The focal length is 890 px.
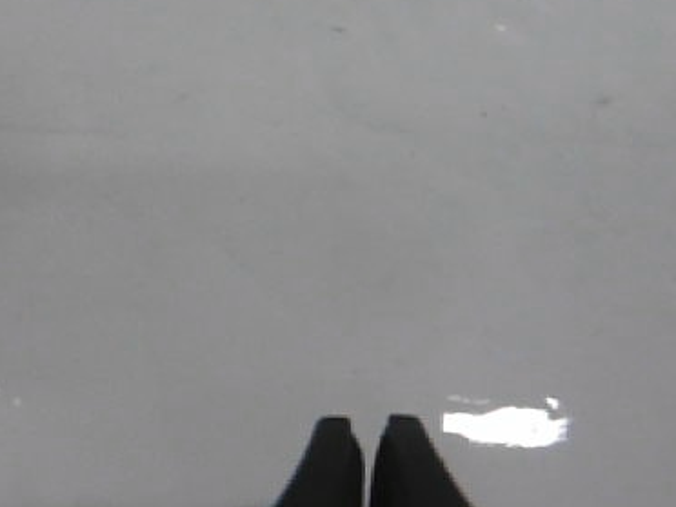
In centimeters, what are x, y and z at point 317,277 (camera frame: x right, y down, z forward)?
(-0.4, 0.4, 16.3)

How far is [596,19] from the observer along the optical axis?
16.3 centimetres

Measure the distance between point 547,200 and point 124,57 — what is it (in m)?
0.083

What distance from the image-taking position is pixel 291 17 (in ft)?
0.548

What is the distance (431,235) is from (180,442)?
0.058m

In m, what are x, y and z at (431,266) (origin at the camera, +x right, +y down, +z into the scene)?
(0.017, 0.002, 0.162)

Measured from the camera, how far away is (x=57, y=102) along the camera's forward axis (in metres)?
0.168

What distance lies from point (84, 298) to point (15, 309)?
1.3 cm

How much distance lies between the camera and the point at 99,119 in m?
0.167

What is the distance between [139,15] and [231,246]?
47mm

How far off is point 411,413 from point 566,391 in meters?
0.028

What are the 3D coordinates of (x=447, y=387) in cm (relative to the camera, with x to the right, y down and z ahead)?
(2.0, 2.4, 16.0)

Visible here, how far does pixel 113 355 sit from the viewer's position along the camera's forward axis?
0.538ft

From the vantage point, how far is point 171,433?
0.162 m

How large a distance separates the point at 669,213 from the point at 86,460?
0.113 m

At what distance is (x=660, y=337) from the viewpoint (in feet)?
0.517

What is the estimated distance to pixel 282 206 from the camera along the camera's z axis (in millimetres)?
164

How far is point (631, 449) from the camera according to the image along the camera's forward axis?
0.157 m
